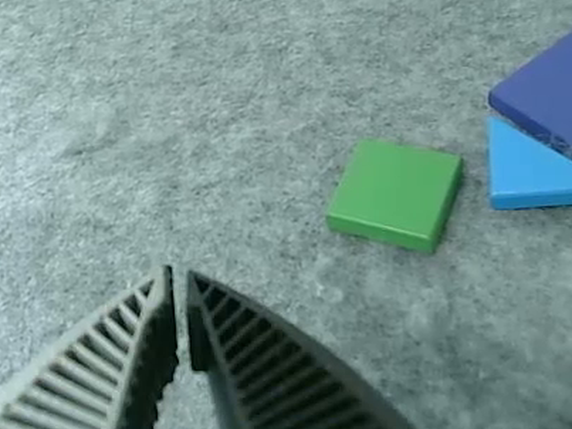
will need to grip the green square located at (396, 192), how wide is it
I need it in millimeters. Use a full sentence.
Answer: In reality, the green square located at (396, 192) is 35 mm wide.
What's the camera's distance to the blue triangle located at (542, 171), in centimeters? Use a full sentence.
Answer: The blue triangle located at (542, 171) appears at a camera distance of 20.1 cm.
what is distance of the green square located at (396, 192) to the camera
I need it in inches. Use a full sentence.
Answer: The estimated depth of the green square located at (396, 192) from the camera is 8.1 in.
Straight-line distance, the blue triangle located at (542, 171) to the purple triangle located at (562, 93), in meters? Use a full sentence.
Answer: Going straight from the blue triangle located at (542, 171) to the purple triangle located at (562, 93) covers 0.033 m.
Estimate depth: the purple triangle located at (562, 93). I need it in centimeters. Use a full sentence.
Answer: In camera coordinates, the purple triangle located at (562, 93) has a depth of 21.5 cm.
